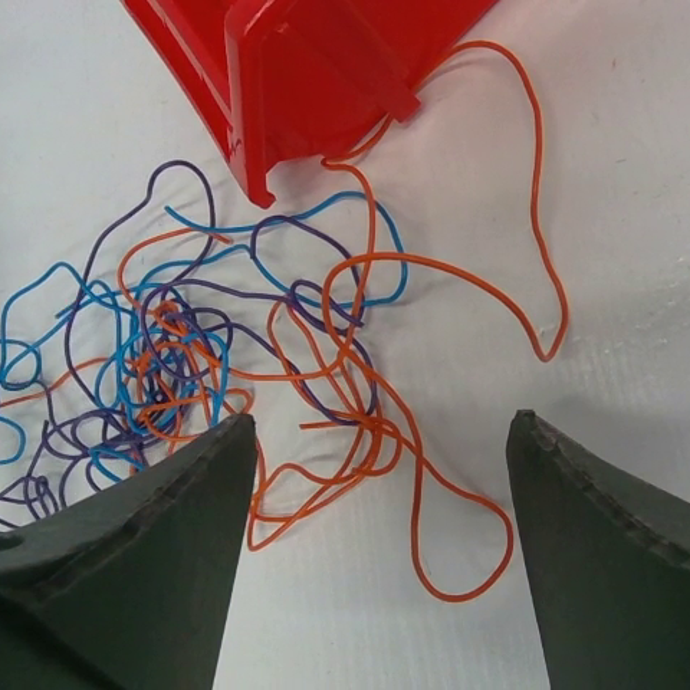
(1) Looking down from my wrist, is the red bin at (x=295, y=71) off to my left? Answer yes or no.
Solution: Yes
(2) Forward distance along the gripper's pointing direction, fingertips to the red bin? Give it in cm. Round it.
Solution: Around 9 centimeters
